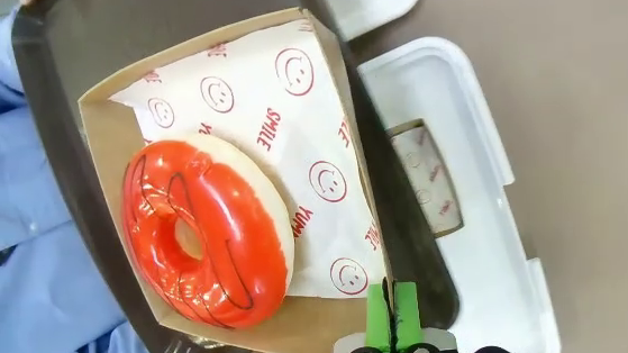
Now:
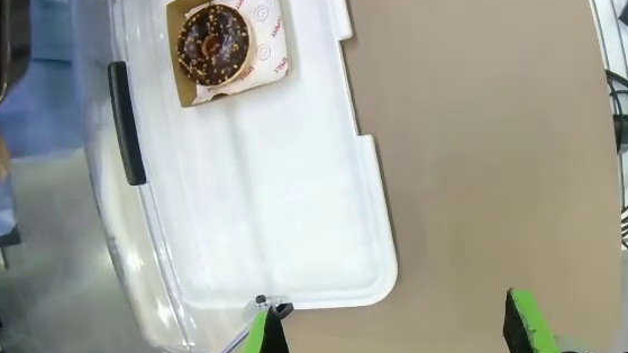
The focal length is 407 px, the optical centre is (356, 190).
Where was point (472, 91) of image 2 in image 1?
[608, 203]
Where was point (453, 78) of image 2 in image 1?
[594, 195]
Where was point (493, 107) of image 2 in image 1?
[624, 212]
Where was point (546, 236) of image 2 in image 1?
out of view
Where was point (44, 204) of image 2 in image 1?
hidden
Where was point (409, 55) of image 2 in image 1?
[558, 183]
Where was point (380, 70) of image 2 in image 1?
[535, 199]
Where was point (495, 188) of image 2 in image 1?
[626, 270]
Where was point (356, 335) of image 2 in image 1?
out of view
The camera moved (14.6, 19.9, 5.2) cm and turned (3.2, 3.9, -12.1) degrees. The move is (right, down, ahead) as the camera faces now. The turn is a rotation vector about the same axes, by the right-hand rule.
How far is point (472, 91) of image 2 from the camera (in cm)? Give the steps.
In image 1: (608, 203)
Lens distortion: too large to triangulate
Depth ≈ 38.8 cm
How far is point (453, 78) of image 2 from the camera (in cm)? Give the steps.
In image 1: (594, 195)
Lens distortion: too large to triangulate
Depth ≈ 38.9 cm
